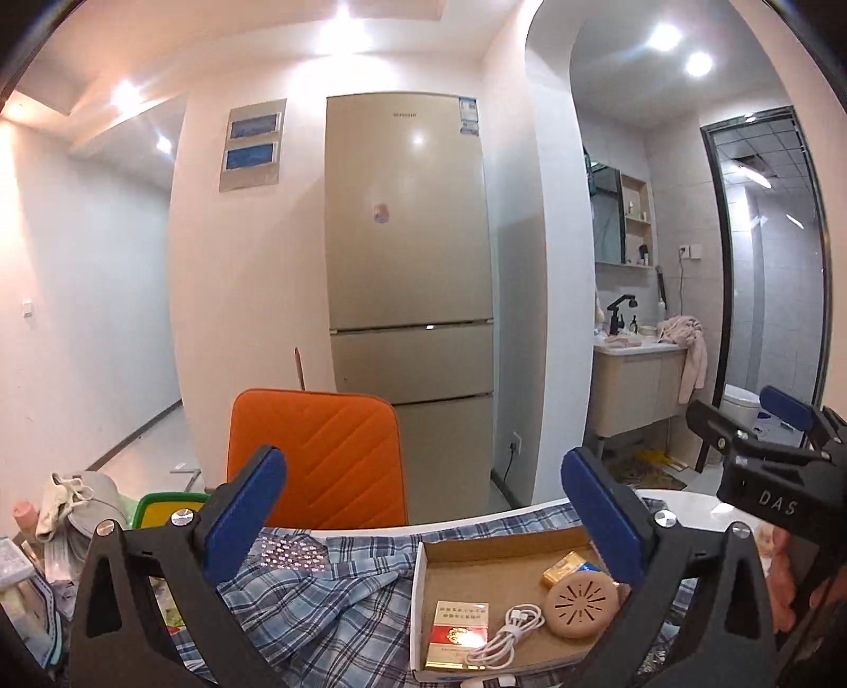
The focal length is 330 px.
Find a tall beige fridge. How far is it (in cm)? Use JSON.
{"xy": [407, 218], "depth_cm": 92.8}
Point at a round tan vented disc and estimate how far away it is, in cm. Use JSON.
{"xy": [580, 605], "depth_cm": 23.3}
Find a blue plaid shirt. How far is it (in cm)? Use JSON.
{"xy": [336, 626], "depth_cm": 24.9}
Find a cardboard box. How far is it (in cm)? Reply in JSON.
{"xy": [495, 572], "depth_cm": 32.9}
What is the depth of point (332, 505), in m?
0.508
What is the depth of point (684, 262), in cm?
147.4
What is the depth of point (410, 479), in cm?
108.2
